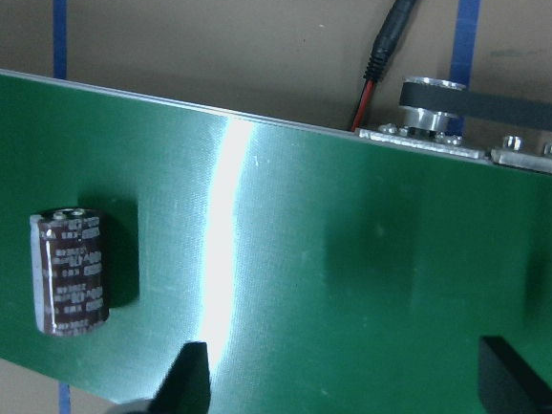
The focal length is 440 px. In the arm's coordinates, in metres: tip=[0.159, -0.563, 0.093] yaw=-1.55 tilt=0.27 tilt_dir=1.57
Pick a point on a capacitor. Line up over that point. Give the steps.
Capacitor: at (69, 256)
Spot straight below the gripper: (352, 321)
Gap right in the image ≈ -0.120 m
Gap up in the image ≈ 0.027 m
Image right, in the arm's axes = (cos(yaw), sin(yaw)) = (cos(-1.55), sin(-1.55)) = (0.021, -1.000)
Image up, in the arm's axes = (-sin(yaw), cos(yaw)) = (1.000, 0.021)
Move = gap right × image right + gap up × image up = -0.120 × (0.021, -1.000) + 0.027 × (1.000, 0.021) = (0.024, 0.121) m
Target = tip + move = (0.159, -0.563) + (0.024, 0.121) = (0.183, -0.442) m
Distance to move = √(0.024² + 0.121²) = 0.123 m
Lined up to begin with (within 0.02 m)? 0.123 ≥ 0.02, so no
